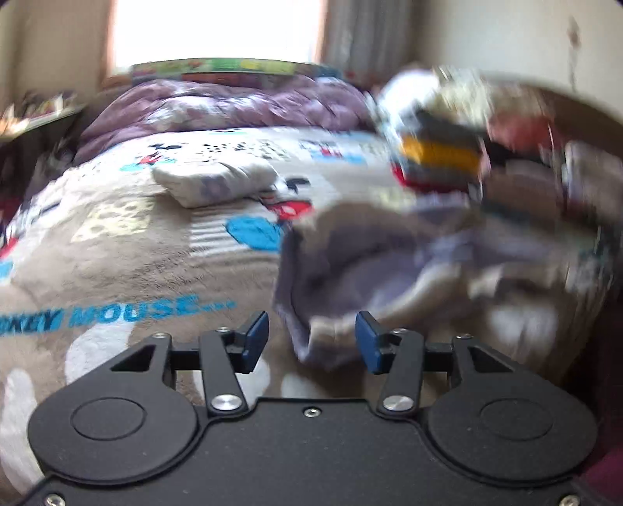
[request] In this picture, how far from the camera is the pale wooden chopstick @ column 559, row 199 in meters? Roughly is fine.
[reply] not in this picture
[request] Tell me the distance from the viewpoint to the point at column 213, row 265. [meters] Roughly is fine.
[reply] 0.3 m
[request] Point to a purple quilt.
[reply] column 233, row 102
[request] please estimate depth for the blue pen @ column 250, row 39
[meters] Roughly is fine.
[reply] not in this picture
